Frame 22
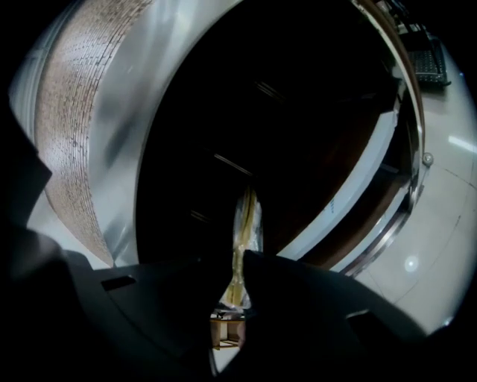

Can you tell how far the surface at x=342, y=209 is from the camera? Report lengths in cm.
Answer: 13.3 cm.
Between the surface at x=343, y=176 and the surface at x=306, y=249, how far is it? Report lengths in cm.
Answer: 13.5 cm.
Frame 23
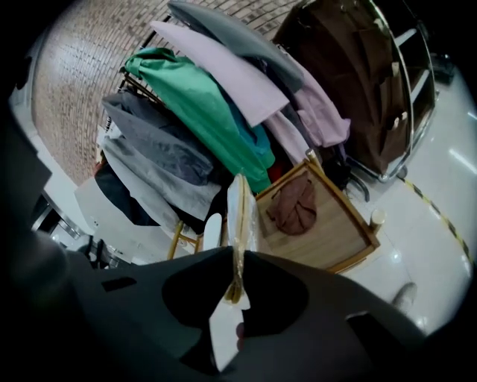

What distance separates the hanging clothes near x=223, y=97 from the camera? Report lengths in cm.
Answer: 25.3 cm.
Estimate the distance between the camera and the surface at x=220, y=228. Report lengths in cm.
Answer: 46.3 cm.
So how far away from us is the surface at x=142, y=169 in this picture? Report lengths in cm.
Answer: 42.8 cm.
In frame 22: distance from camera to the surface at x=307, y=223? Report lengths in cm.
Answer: 16.8 cm.
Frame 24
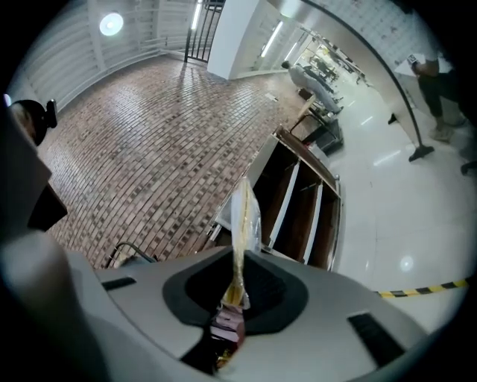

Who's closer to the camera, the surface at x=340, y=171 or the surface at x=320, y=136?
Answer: The surface at x=340, y=171.
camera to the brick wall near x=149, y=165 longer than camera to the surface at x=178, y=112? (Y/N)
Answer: N.
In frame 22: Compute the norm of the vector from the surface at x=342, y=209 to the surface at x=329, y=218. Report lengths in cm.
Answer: 2.5 cm.
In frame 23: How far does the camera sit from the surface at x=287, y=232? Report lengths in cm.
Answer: 24.7 cm.
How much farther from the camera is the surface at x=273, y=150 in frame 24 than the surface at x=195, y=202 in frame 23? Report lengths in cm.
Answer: 14.9 cm.
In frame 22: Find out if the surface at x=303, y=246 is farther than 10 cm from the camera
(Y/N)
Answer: Y.
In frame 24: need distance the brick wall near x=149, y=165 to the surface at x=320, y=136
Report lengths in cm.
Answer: 238.9 cm.
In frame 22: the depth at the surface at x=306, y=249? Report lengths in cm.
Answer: 16.0 cm.
